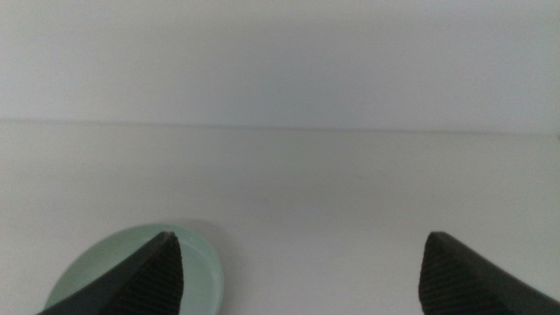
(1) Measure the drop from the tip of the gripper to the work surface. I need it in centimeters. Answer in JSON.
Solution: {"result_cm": 29.1}
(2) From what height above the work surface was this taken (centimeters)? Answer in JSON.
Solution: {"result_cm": 39.7}
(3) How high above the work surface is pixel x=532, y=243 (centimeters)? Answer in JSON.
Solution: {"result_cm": 0.0}
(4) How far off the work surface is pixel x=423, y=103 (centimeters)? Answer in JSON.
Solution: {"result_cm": 5.3}
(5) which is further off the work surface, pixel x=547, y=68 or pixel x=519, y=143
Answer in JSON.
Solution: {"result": "pixel x=547, y=68"}
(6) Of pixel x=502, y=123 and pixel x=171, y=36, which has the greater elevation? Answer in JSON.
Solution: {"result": "pixel x=171, y=36"}
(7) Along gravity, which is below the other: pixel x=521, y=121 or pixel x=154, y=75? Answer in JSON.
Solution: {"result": "pixel x=521, y=121"}
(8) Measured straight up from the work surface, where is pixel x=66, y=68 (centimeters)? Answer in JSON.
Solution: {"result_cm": 11.2}
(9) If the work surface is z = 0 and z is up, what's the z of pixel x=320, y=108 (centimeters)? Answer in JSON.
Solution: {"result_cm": 4.4}
